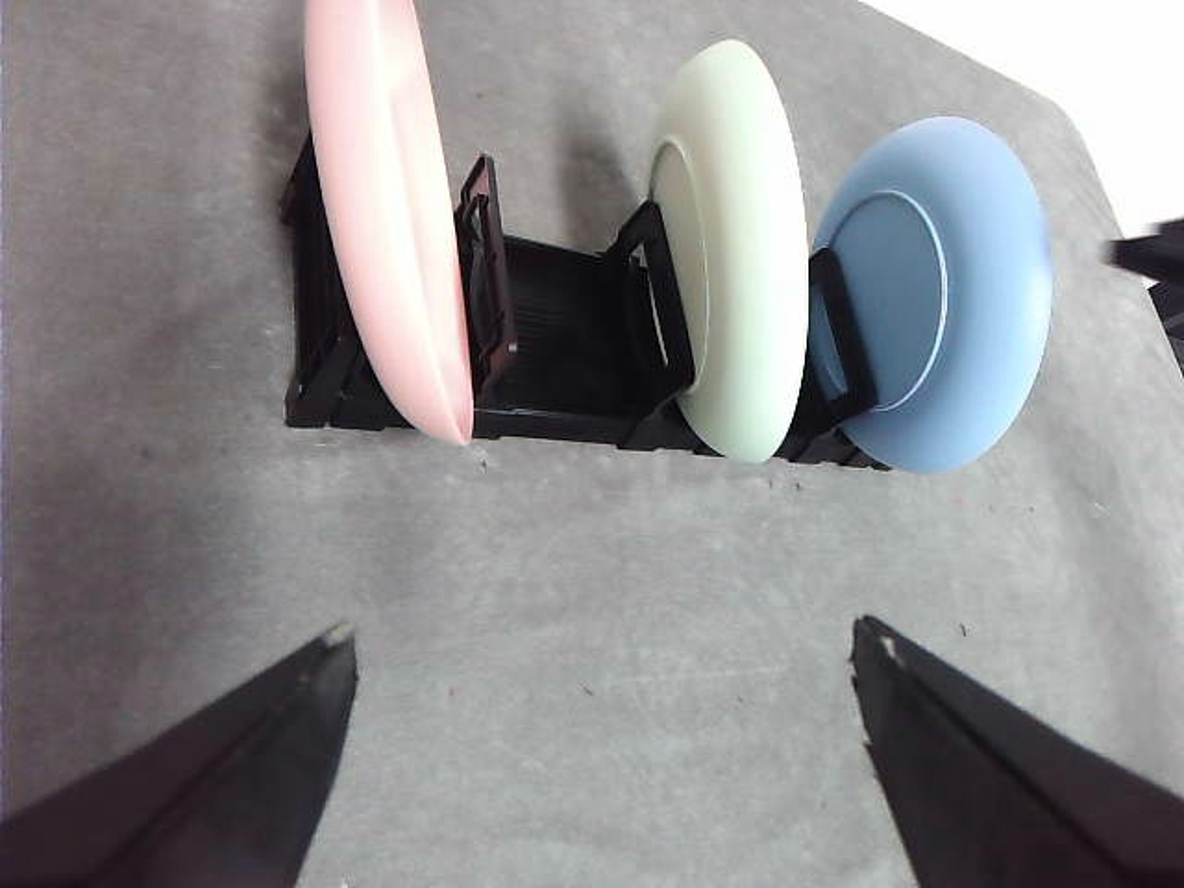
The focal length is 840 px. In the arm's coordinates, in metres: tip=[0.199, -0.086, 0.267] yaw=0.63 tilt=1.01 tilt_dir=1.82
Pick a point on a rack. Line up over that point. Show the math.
Rack: pixel (557, 333)
Going straight down, the gripper lands at: (269, 834)
Offset right in the image ≈ 0.099 m
Offset up in the image ≈ 0.255 m
Image right, in the arm's axes = (cos(yaw), sin(yaw)) = (cos(0.63), sin(0.63)) = (0.808, 0.589)
Image up, in the arm's axes = (-sin(yaw), cos(yaw)) = (-0.589, 0.808)
Move = offset right × image right + offset up × image up = 0.099 × (0.808, 0.589) + 0.255 × (-0.589, 0.808) = (-0.070, 0.264) m
Target = tip + move = (0.199, -0.086) + (-0.070, 0.264) = (0.129, 0.178) m
Length of the move = √((-0.070)² + 0.264²) = 0.273 m
Lined up to begin with (within 0.02 m)? 0.273 ≥ 0.02, so no
